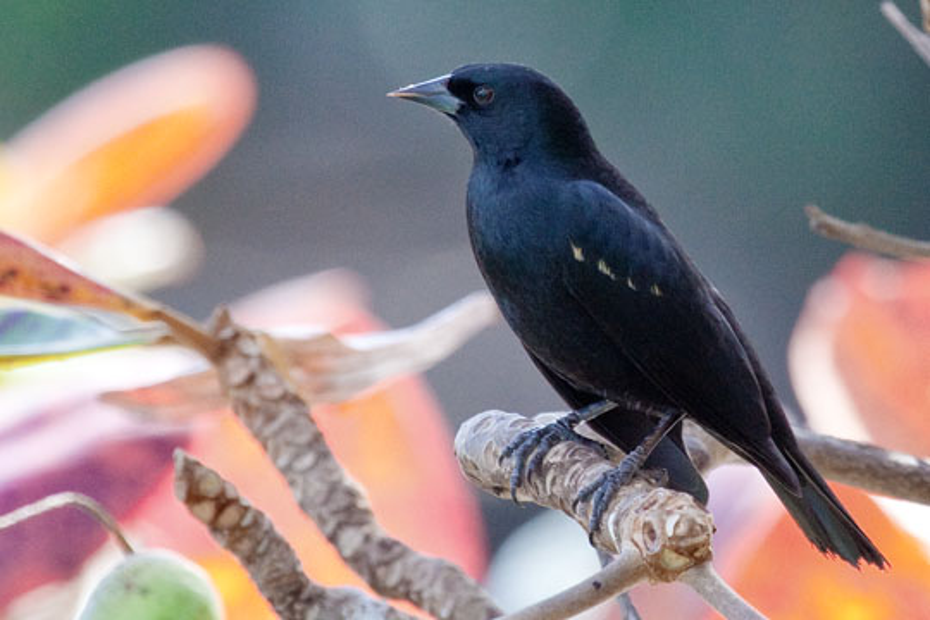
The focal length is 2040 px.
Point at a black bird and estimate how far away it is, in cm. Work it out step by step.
Pixel: (617, 302)
Edge pixels: (445, 78), (851, 564)
Apparent size = sqrt((851 - 445)^2 + (564 - 78)^2) = 633 px
Actual size ≈ 20.7 cm
Depth = focal length * actual size / apparent size = 2040 * 20.7 / 633 = 66.7 cm
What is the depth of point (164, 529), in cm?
58.1
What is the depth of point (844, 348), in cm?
59.9
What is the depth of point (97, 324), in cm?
59.5
